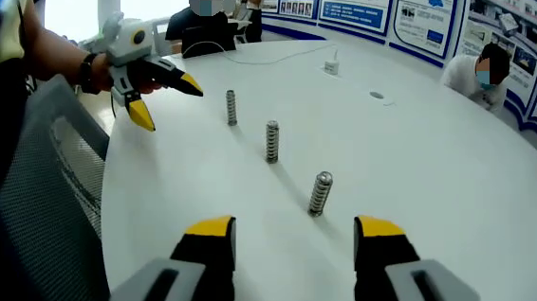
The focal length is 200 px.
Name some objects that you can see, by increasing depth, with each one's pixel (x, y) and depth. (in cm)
metal spring: [324, 182], 16.4 cm
metal spring: [272, 127], 22.6 cm
metal spring: [230, 95], 29.1 cm
white charger: [331, 67], 56.6 cm
gray mesh chair: [162, 46], 108.6 cm

